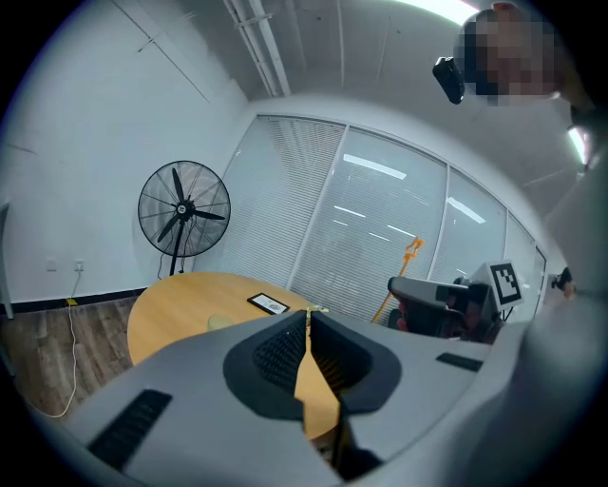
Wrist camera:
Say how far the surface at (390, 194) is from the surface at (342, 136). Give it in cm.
72.6 centimeters
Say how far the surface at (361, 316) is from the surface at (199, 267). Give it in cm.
165.9 centimeters
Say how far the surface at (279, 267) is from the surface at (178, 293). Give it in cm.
78.9 centimeters
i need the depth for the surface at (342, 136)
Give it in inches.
The surface at (342, 136) sits about 46.6 inches away.
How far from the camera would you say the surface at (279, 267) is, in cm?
Estimated at 119.0 centimeters.
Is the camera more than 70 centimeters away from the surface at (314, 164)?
Yes
